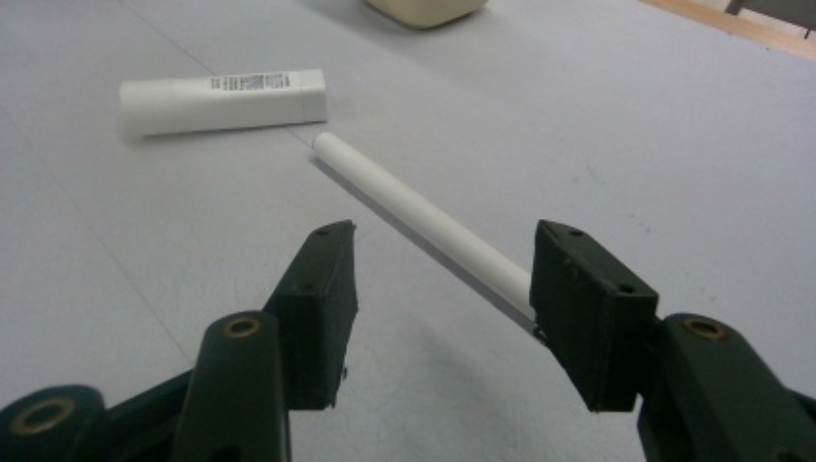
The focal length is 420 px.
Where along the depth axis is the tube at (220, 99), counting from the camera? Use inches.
~7.4 in.

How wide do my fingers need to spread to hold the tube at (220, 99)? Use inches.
~1.0 in.

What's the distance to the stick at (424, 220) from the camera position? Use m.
~0.164 m.

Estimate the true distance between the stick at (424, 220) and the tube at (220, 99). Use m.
~0.108 m.

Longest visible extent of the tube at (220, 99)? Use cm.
~8.8 cm.

